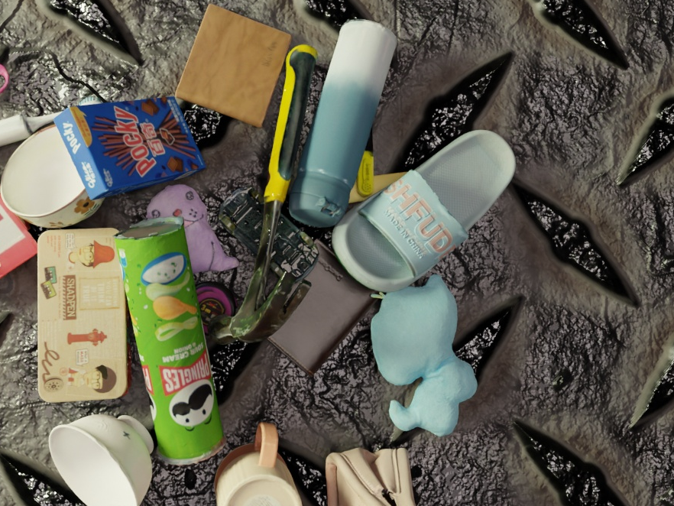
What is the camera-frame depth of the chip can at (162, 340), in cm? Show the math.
Opposite edges: (146, 219), (193, 463)
Actual size across the line of sight ≈ 24.5 cm
Size in pixels = √((193 − 146)² + (463 − 219)²) = 248 px
Focal length ≈ 700 px
Depth = focal length × actual size ÷ size in pixels = 700 × 24.5 ÷ 248 = 69.2 cm
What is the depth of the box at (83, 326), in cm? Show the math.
Opposite edges: (76, 228), (82, 401)
Actual size across the line of sight ≈ 17.7 cm
Size in pixels = √((82 − 76)² + (401 − 228)²) = 173 px
Depth = focal length × actual size ÷ size in pixels = 700 × 17.7 ÷ 173 = 71.6 cm
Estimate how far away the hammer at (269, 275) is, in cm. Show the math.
Opposite edges: (311, 45), (226, 344)
Actual size across the line of sight ≈ 31.2 cm
Size in pixels = √((311 − 226)² + (344 − 45)²) = 311 px
Depth = focal length × actual size ÷ size in pixels = 700 × 31.2 ÷ 311 = 70.2 cm
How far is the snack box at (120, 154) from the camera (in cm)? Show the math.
Opposite edges: (70, 156), (188, 127)
Actual size across the line of sight ≈ 12.0 cm
Size in pixels = √((188 − 70)² + (156 − 127)²) = 122 px
Depth = focal length × actual size ÷ size in pixels = 700 × 12.0 ÷ 122 = 68.9 cm
